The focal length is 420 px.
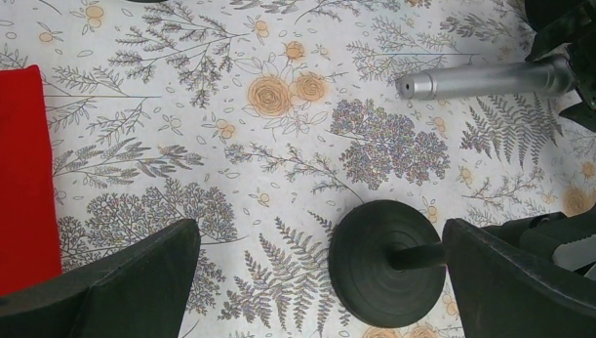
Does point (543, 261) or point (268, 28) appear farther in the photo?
point (268, 28)

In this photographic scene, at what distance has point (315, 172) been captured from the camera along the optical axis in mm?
371

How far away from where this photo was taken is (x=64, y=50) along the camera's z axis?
0.339m

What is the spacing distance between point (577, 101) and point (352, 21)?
310mm

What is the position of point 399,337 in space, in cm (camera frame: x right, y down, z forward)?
(8.7, 14.4, 35.2)

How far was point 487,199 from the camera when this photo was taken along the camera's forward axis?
16.43 inches

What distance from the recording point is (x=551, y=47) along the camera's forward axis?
0.392 m

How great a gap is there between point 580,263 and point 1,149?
34.3cm

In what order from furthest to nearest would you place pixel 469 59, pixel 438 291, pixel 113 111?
pixel 469 59
pixel 438 291
pixel 113 111

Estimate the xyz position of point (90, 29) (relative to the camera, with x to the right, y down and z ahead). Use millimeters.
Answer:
(-167, -112, 349)

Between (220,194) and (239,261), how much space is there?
0.180 feet

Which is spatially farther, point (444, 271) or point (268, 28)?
point (268, 28)

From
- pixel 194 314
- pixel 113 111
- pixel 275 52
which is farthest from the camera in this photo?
pixel 275 52

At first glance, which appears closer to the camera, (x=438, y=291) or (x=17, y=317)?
(x=17, y=317)

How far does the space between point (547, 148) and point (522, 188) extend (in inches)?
2.69

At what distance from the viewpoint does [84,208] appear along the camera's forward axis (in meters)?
0.312

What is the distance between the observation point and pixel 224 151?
35.3cm

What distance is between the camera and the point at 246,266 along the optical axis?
33.3cm

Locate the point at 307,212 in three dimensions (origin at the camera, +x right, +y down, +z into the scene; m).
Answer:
(0.009, 0.037, 0.359)

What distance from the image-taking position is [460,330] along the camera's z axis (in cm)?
37.0

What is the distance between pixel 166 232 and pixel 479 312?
93 millimetres

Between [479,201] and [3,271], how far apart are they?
1.299 ft

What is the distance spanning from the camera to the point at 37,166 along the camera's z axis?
0.301 m
